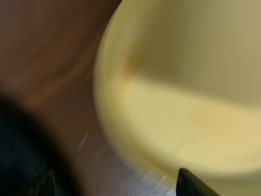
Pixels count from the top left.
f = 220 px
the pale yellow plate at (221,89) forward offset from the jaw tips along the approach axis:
88 millimetres.
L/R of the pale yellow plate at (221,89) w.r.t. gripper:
Right.
